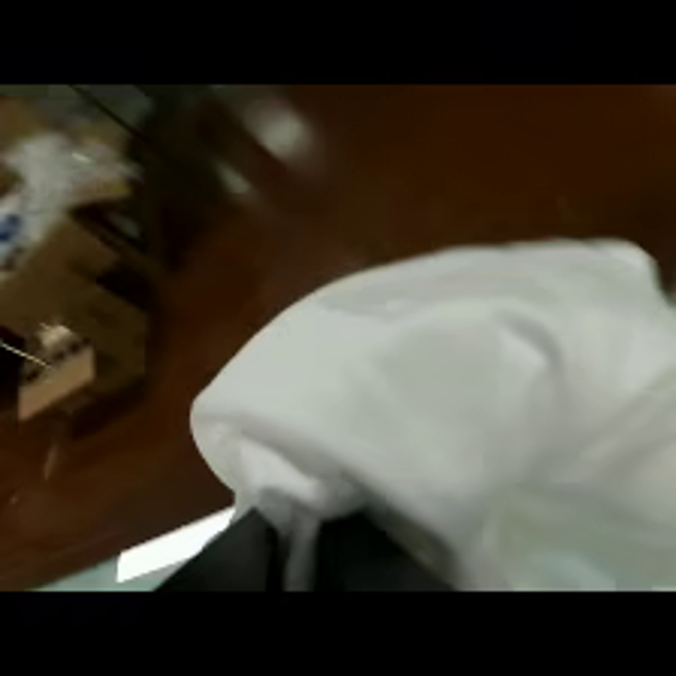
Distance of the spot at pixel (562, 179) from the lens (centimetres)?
Close to 49.0 centimetres.
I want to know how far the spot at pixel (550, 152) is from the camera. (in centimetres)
The depth is 50.6 centimetres.
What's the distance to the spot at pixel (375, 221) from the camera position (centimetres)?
That's 59.5 centimetres.
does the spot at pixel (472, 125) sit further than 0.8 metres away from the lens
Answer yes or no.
no
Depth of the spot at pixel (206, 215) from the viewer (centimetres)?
77.9 centimetres, roughly.
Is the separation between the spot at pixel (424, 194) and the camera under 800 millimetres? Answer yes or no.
yes
